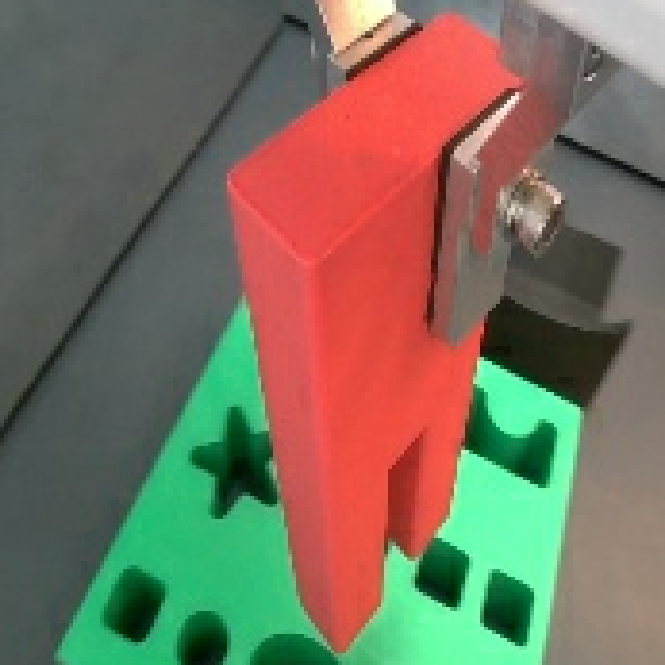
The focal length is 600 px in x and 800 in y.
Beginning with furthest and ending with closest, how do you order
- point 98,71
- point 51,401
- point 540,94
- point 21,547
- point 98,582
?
point 98,71, point 51,401, point 21,547, point 98,582, point 540,94

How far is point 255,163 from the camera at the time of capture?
0.118 m

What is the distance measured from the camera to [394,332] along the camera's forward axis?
0.445 feet

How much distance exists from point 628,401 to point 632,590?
117 mm

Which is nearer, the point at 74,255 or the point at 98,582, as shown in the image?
the point at 98,582

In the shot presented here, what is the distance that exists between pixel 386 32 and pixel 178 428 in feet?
0.876

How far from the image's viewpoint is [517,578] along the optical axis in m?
0.329

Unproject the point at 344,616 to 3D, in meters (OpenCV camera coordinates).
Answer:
(0.004, 0.073, 0.203)

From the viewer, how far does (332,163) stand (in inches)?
4.59

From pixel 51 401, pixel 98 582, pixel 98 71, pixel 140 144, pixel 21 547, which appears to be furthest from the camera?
pixel 140 144

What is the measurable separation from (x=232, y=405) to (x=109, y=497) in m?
0.097

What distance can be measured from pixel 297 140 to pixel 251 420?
0.854ft

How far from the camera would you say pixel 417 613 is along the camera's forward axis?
317mm

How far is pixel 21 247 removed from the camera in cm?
41.2

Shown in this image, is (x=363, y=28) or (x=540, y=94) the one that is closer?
(x=540, y=94)

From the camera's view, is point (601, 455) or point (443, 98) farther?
point (601, 455)

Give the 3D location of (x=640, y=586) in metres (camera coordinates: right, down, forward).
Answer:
(0.206, 0.127, 0.380)

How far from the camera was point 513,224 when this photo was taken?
0.119m

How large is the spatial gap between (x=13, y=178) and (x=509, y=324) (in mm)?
339

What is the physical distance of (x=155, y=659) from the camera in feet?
0.987

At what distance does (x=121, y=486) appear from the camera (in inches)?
15.67

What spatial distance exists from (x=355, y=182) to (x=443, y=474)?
11.9 centimetres

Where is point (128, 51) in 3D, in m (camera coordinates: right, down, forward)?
(-0.153, -0.159, 0.475)
